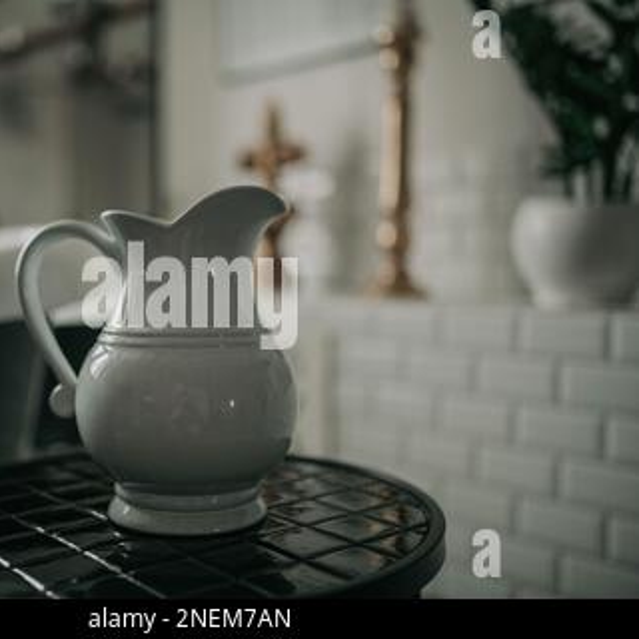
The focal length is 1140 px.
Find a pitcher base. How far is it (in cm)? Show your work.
Pixel: (186, 512)
Edges: (108, 512), (266, 512)
Apparent size = 266 − 108 = 158 px
Real size ≈ 10.3 cm
Depth = focal length × real size / apparent size = 1140 × 10.3 / 158 = 74.3 cm
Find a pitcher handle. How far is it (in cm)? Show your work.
Pixel: (38, 306)
Edges: (52, 410), (58, 222)
Apparent size = √((58 − 52)² + (410 − 222)²) = 188 px
Real size ≈ 12.9 cm
Depth = focal length × real size / apparent size = 1140 × 12.9 / 188 = 78.2 cm
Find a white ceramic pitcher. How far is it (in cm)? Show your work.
Pixel: (176, 378)
Edges: (152, 218), (200, 534)
Apparent size = √((200 − 152)² + (534 − 218)²) = 320 px
Real size ≈ 20.3 cm
Depth = focal length × real size / apparent size = 1140 × 20.3 / 320 = 72.3 cm
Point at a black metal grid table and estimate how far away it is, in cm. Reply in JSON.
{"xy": [116, 564], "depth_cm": 69.8}
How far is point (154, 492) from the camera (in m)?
0.739
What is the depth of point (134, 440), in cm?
71.3
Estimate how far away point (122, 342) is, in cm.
73.1
